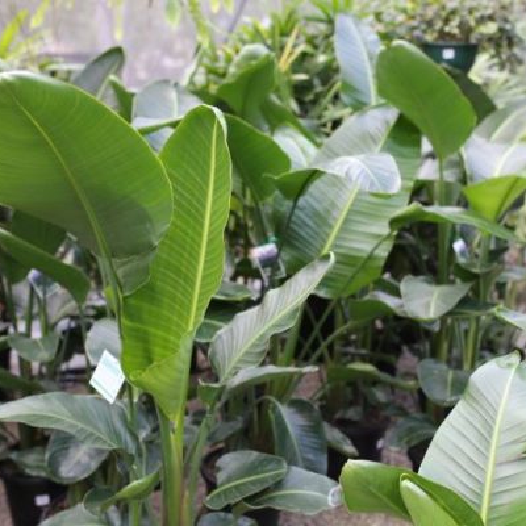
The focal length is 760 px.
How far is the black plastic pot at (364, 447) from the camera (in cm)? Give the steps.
Edge pixels: (337, 420), (337, 480)
True size ≈ 17.7 cm
Apparent size = 480 − 420 = 60 px
Distance = focal length × true size / apparent size = 760 × 17.7 / 60 = 224.2 cm
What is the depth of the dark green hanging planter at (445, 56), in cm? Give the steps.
Edge pixels: (421, 48), (478, 49)
True size ≈ 20.0 cm
Apparent size = √((478 − 421)² + (49 − 48)²) = 57 px
Distance = focal length × true size / apparent size = 760 × 20.0 / 57 = 266.7 cm
